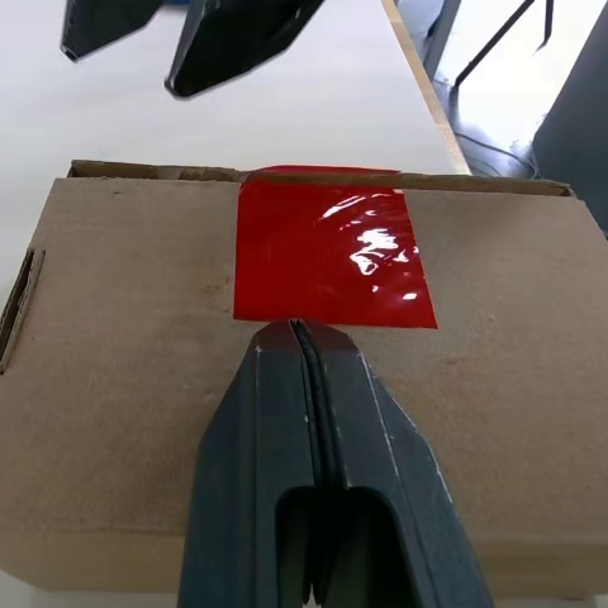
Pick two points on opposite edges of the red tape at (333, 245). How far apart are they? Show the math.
True size ≈ 4.4 cm
Opposite edges: (237, 241), (418, 250)
Size in pixels = √((418 - 237)² + (250 - 241)²) = 181 px
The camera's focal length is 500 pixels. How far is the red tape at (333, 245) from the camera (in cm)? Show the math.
Distance from the camera = focal length · true size / size in pixels = 500 · 4.4 / 181 = 12.2 cm
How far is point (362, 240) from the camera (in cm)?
12.5
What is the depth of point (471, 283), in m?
0.117
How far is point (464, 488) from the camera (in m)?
0.086
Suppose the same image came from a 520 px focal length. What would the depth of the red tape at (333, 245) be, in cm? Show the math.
Distance from the camera = focal length · true size / size in pixels = 520 · 4.4 / 181 = 12.6 cm
